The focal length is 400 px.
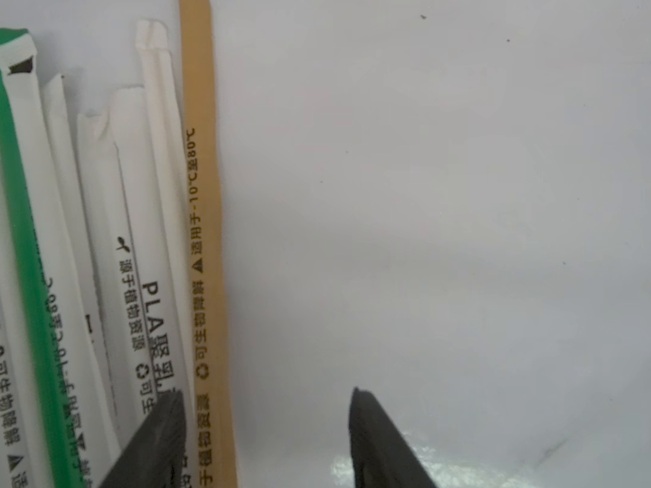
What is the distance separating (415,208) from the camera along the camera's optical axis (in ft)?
0.50

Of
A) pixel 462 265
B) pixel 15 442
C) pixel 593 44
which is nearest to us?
pixel 15 442

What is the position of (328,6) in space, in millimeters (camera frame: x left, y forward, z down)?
(-1, 152, -88)

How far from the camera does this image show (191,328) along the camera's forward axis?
0.13m

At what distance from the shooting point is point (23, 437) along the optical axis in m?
0.12

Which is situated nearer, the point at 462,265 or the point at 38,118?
the point at 38,118

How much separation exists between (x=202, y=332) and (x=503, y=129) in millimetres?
131

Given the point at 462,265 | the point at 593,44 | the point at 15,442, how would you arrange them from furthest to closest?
the point at 593,44 > the point at 462,265 > the point at 15,442

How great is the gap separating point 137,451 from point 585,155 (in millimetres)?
177

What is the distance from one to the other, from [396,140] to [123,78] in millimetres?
102

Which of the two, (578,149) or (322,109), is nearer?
(322,109)

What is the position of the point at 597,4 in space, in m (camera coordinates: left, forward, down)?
(-0.114, 0.179, -0.096)

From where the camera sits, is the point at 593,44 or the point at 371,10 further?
the point at 593,44

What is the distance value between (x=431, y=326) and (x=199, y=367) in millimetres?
78

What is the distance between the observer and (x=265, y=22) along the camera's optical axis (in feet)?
0.48

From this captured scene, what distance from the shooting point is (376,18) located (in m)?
0.16

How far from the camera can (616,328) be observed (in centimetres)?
16.3

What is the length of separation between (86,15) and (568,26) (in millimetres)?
193

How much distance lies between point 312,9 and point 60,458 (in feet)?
0.54

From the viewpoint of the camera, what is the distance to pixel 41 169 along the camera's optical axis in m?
0.12

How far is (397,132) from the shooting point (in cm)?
15.3

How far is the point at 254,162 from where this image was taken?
0.14m

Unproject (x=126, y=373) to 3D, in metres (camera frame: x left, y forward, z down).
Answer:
(0.061, 0.121, 0.037)
